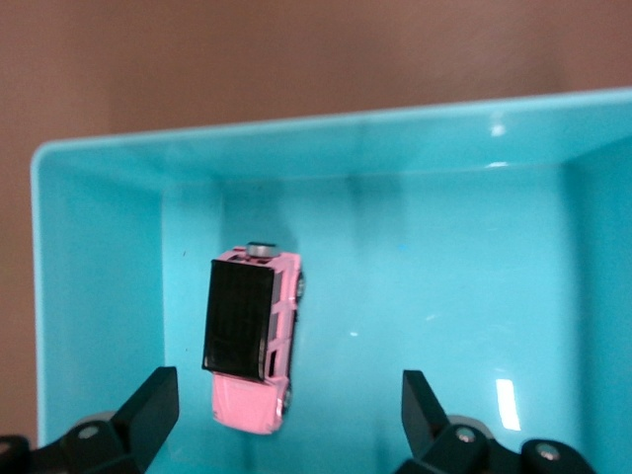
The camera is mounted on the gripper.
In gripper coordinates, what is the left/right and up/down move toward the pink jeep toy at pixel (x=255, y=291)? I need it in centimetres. left by 2.4 centimetres, up by 2.4 centimetres
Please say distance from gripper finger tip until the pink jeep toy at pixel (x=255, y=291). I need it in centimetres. 6.5 centimetres
